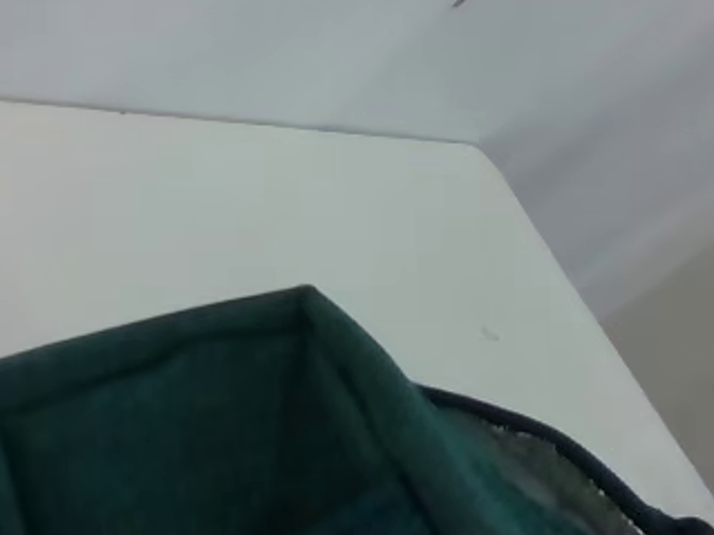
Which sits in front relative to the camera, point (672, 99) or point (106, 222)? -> Checking point (672, 99) against point (106, 222), the one with less depth is point (106, 222).
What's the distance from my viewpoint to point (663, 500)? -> The estimated depth of point (663, 500) from the camera is 825 mm.
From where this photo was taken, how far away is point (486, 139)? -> Measured from the camera, point (486, 139) is 927 mm away.
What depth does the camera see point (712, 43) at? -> Point (712, 43) sits 975 mm from the camera.
